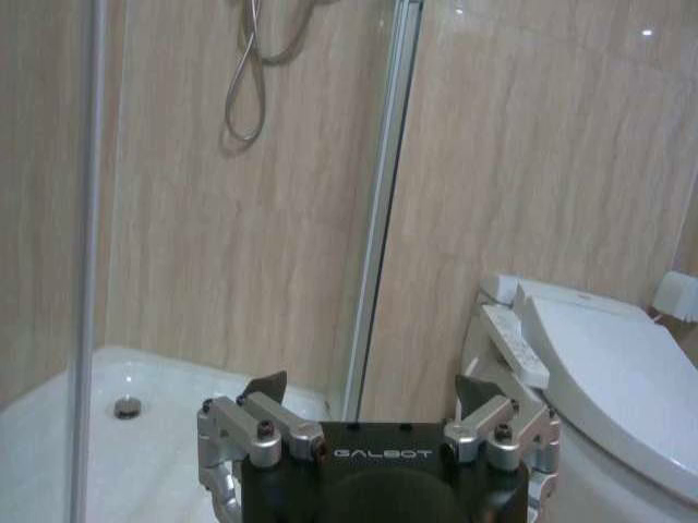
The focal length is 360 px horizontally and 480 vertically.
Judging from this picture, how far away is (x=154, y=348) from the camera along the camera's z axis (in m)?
1.193

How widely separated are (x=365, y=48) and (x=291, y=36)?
23.8cm

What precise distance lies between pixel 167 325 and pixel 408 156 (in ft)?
2.977

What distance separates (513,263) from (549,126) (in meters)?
0.368

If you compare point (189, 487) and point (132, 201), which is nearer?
point (189, 487)

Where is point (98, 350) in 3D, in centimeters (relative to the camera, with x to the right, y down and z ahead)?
(-79.9, 19.9, 111.6)

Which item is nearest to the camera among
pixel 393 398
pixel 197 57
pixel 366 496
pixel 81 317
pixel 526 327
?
pixel 366 496

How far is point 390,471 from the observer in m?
0.127

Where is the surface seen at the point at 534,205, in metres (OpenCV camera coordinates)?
(0.635, -0.159, 1.243)

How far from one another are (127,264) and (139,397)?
330 millimetres

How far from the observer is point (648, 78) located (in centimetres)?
121.9

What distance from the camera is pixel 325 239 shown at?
1.198 m

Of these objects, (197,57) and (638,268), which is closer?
(197,57)

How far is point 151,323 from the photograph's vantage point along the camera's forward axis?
1183mm

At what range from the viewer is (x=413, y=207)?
121.6 centimetres

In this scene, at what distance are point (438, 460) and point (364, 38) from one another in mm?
1182

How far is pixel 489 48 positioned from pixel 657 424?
92.4cm

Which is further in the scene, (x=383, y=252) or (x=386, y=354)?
(x=386, y=354)

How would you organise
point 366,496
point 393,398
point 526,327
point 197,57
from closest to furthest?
1. point 366,496
2. point 526,327
3. point 197,57
4. point 393,398

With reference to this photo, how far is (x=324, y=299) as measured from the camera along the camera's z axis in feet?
3.983

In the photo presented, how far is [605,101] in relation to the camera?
4.001 ft

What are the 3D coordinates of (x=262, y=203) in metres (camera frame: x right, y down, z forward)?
(-0.299, -0.155, 1.176)

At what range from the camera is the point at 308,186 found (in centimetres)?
118.1
